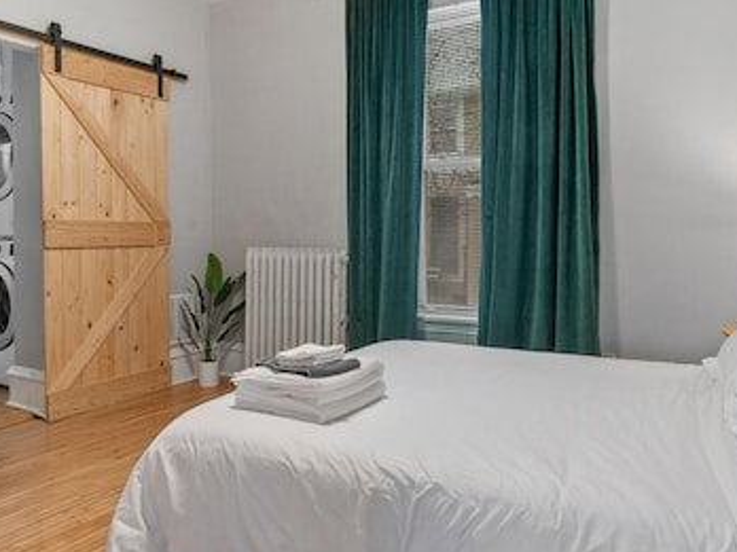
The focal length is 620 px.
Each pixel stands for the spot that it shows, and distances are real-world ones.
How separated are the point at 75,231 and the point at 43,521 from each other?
182 cm

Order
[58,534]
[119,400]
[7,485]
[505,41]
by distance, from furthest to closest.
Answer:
[119,400]
[505,41]
[7,485]
[58,534]

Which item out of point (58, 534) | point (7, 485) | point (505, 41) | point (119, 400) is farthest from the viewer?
point (119, 400)

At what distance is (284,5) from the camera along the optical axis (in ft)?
13.6

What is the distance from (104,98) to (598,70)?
286cm

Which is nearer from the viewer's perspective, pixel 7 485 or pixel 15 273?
pixel 7 485

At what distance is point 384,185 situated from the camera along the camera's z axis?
3.68 m

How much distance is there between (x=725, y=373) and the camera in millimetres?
1886

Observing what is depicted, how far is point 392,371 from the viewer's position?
2.15 metres

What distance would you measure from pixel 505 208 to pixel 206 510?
2.30 m

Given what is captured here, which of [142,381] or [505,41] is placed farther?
[142,381]

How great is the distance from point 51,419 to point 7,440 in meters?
0.32

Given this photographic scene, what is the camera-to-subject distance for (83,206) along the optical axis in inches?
144

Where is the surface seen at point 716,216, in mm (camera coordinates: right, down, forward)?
(1645, -285, 2959)

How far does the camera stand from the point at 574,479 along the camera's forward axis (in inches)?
49.4

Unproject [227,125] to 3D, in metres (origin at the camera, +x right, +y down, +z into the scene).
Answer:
(-1.02, -1.10, 4.47)

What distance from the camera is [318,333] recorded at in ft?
13.0

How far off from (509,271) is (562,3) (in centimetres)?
141

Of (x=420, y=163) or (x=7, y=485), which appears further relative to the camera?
(x=420, y=163)

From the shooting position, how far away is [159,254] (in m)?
4.15

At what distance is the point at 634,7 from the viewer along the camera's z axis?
3.08 m

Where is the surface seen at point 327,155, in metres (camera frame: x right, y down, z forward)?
(-0.27, -0.79, 4.04)

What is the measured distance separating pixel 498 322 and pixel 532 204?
649mm
